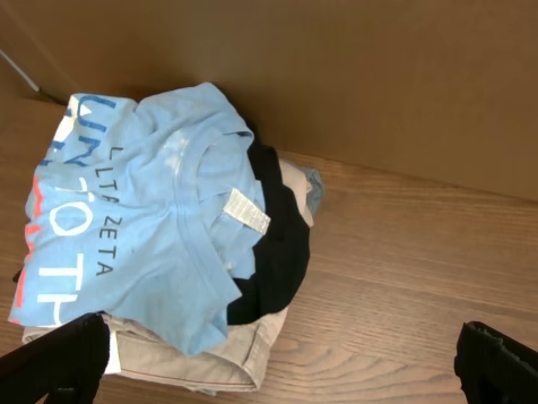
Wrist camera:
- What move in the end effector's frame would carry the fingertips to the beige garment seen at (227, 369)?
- 2.3 inches to the left, 9.5 inches down, 7.4 inches forward
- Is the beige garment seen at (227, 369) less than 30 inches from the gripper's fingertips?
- yep
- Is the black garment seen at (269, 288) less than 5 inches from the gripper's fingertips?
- nope
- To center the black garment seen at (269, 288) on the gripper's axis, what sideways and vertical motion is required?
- 0.6 inches to the left, 6.2 inches down
